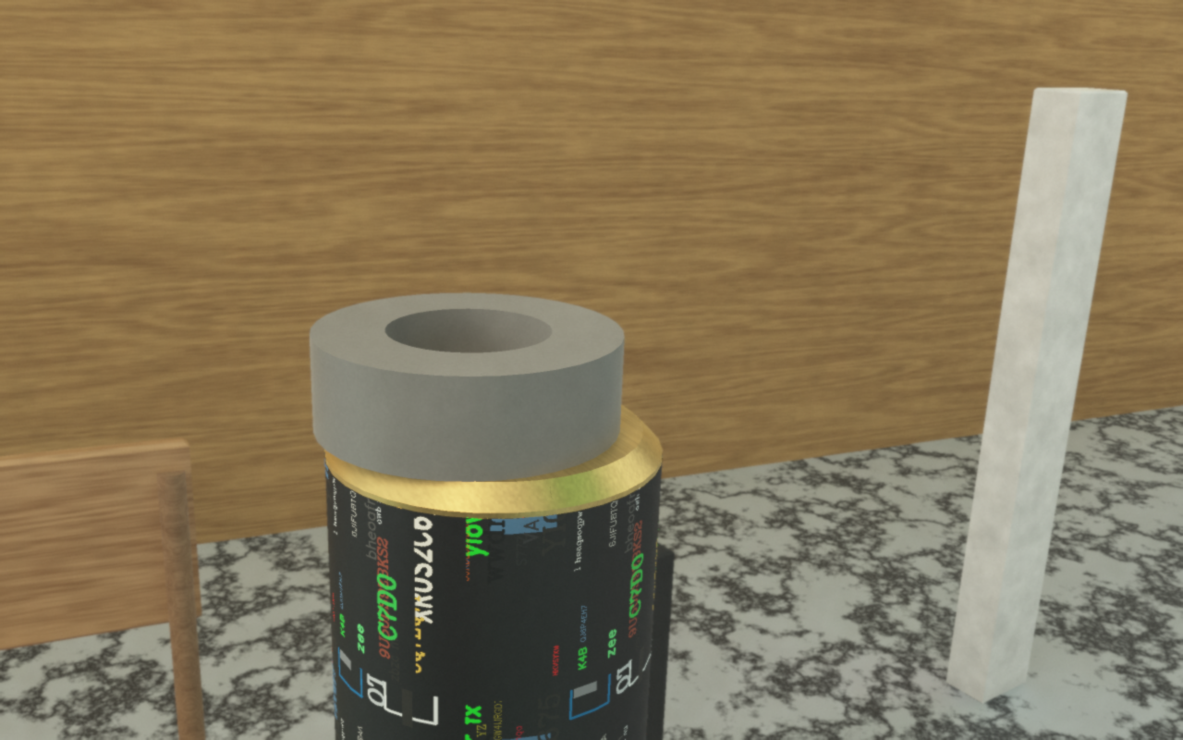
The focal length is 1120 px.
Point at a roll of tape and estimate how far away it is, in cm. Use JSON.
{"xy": [466, 394], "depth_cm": 18.8}
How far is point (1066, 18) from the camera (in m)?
3.421
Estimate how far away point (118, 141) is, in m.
2.464
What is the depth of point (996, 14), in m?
3.313
